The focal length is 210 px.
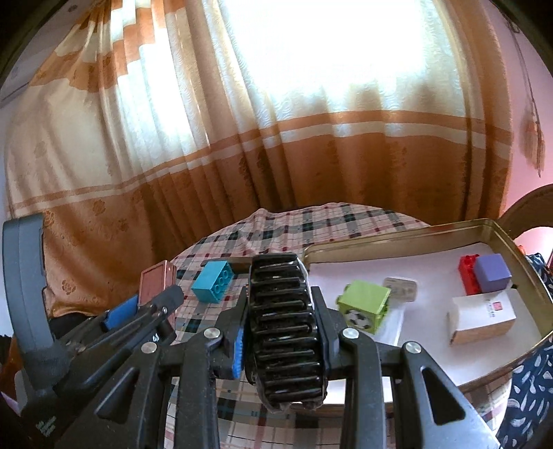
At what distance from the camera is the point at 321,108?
50.4 centimetres

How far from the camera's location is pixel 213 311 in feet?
0.930

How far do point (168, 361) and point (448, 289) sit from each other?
0.893 feet

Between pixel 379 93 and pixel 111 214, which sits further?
pixel 111 214

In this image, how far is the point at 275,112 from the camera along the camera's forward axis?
0.512 m

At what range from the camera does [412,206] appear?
0.492m

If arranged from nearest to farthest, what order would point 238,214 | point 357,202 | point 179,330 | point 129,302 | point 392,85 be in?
point 129,302 < point 179,330 < point 392,85 < point 357,202 < point 238,214

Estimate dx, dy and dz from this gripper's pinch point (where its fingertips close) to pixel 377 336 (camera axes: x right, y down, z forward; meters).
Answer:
(0.090, 0.054, 0.036)

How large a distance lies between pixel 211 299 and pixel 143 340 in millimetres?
209

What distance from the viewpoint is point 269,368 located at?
72 millimetres

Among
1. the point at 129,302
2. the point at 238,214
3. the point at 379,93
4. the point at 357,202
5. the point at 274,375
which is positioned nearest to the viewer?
the point at 274,375

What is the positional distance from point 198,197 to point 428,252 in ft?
2.906

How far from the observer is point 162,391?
54 mm

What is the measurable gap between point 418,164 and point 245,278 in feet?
1.603

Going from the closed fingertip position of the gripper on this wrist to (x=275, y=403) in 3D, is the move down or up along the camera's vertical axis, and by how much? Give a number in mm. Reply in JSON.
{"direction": "down", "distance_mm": 33}

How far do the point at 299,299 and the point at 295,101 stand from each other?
1.886 ft

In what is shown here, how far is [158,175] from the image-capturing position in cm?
97.9

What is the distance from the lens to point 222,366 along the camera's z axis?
0.064 meters

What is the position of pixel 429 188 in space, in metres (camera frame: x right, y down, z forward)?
(0.408, -0.134, 0.459)

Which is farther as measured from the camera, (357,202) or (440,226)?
(357,202)

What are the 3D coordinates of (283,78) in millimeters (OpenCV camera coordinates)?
(12, -435, 459)

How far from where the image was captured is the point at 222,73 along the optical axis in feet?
1.684

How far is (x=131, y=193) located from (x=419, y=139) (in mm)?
1371

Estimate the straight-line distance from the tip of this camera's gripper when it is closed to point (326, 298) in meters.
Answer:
0.135

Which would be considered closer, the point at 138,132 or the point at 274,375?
the point at 274,375

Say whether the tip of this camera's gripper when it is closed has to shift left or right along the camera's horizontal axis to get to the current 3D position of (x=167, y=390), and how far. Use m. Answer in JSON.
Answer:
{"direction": "left", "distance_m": 0.044}

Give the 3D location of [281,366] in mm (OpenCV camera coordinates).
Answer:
(1, 50, 72)
